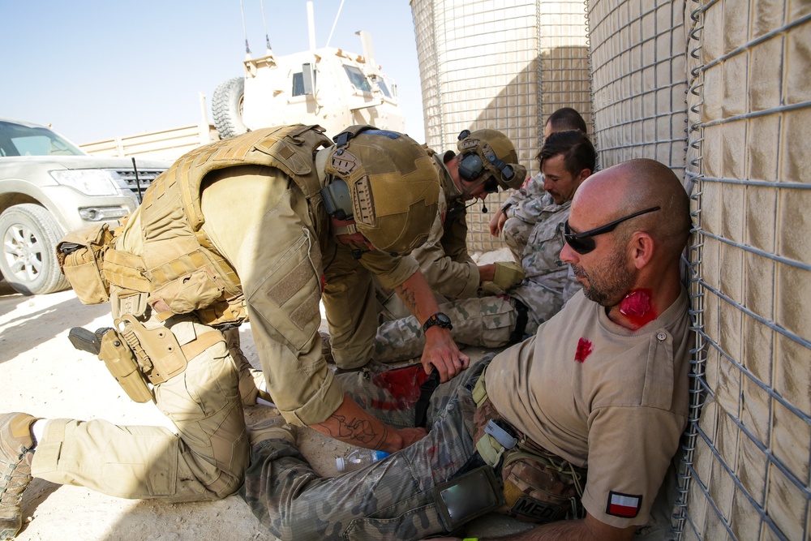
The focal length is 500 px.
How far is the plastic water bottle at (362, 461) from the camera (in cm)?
233.2
